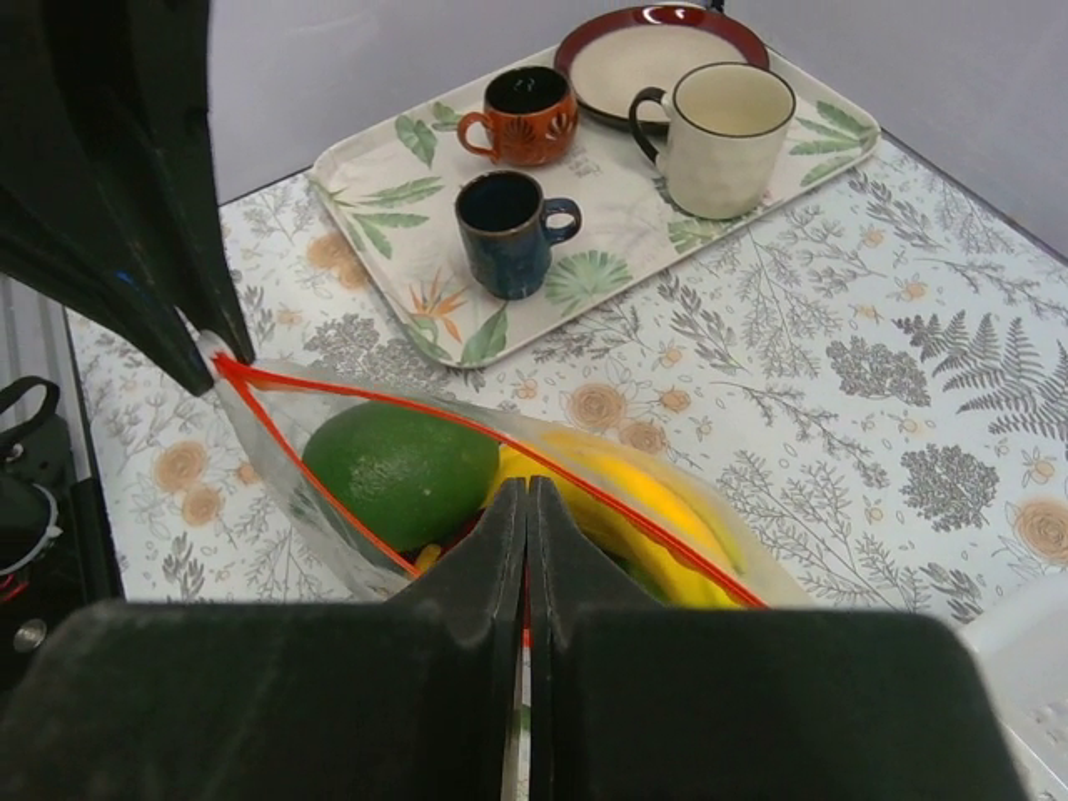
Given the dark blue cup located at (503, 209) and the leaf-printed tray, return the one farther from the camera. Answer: the leaf-printed tray
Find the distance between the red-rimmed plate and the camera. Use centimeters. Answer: about 65.7 centimeters
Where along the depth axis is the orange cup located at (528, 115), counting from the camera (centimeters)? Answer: about 53.4 centimeters
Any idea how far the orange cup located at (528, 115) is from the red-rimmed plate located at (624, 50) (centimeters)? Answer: about 19.8 centimeters
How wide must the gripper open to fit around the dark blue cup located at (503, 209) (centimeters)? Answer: about 8.1 centimeters
